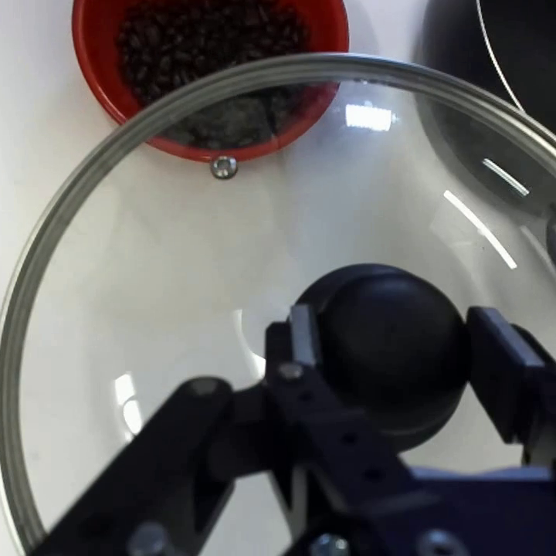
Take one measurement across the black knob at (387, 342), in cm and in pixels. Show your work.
Real size ≈ 5.4 cm
Opposite edges: (323, 278), (454, 409)
Size in the image = √((454 - 323)² + (409 - 278)²) = 185 px
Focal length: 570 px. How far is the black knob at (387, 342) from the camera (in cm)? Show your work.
Depth = focal length × real size / size in the image = 570 × 5.4 / 185 = 16.6 cm
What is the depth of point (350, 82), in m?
0.237
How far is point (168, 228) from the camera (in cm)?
21.7
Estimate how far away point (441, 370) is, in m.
0.155
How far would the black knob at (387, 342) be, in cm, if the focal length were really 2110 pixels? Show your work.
Depth = focal length × real size / size in the image = 2110 × 5.4 / 185 = 61.6 cm
